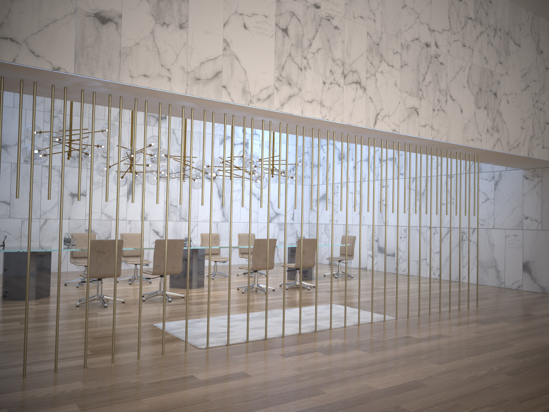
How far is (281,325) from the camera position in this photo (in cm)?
596

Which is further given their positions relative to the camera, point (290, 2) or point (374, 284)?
point (374, 284)

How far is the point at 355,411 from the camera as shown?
3.34 metres

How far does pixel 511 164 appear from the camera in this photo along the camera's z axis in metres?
9.12

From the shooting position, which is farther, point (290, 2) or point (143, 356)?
point (290, 2)

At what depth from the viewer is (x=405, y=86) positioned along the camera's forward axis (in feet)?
20.6

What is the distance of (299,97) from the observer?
5.26 metres

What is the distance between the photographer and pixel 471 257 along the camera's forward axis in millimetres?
10765

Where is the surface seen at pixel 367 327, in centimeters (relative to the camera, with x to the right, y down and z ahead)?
(118, 154, 603)

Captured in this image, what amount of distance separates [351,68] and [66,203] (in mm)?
8297

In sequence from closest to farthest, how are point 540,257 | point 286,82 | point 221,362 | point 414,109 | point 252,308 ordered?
1. point 221,362
2. point 286,82
3. point 414,109
4. point 252,308
5. point 540,257

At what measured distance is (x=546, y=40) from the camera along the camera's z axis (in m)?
8.46

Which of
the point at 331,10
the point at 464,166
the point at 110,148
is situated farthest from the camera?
the point at 464,166

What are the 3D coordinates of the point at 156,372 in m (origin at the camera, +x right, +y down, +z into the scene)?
(-1.02, 1.44, 4.11)

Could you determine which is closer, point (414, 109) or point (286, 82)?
point (286, 82)

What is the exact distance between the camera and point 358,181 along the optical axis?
543 inches

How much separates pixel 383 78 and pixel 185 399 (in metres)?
4.45

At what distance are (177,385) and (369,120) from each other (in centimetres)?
379

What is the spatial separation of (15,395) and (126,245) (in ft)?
16.3

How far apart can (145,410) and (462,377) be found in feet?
8.74

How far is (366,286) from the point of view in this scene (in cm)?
992

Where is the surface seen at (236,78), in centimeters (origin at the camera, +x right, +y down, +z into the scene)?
(-39, -129, 479)

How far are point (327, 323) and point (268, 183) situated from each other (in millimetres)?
2067
